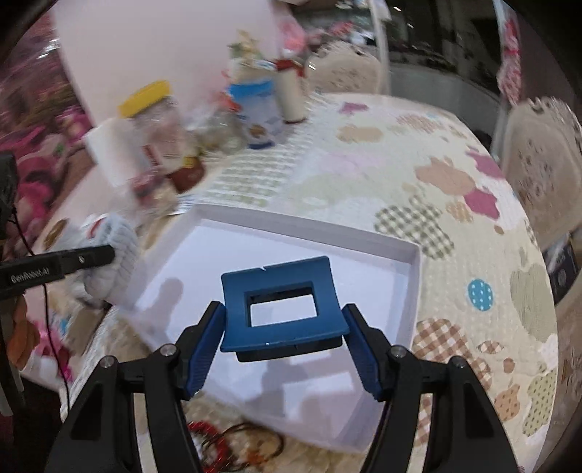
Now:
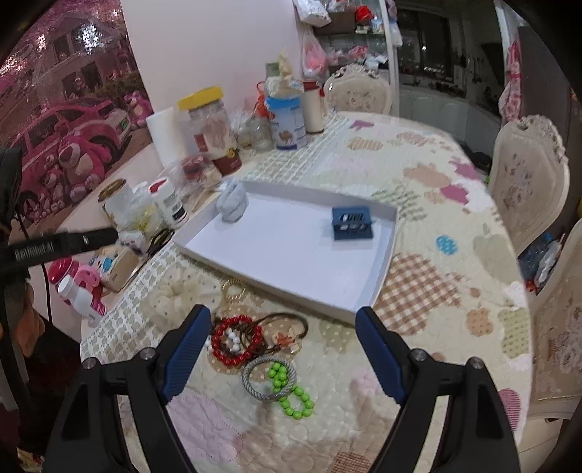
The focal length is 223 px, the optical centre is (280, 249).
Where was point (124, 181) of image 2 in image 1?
[66, 221]
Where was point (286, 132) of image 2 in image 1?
[257, 126]
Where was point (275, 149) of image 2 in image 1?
[245, 148]
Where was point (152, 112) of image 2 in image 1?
[90, 126]
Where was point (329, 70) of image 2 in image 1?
[310, 49]
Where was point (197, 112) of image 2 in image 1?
[140, 119]
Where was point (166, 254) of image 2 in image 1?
[117, 314]
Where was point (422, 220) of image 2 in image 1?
[449, 256]
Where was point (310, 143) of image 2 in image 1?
[289, 136]
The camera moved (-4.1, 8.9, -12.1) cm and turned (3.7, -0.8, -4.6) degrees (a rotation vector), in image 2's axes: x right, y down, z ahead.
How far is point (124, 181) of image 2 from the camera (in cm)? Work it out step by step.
In image 1: (66, 221)
Lens distortion: too large to triangulate
Estimated depth ≈ 39.2 cm
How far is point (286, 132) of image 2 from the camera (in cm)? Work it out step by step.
In image 1: (257, 126)
Lens distortion: too large to triangulate
Estimated depth ≈ 58.1 cm
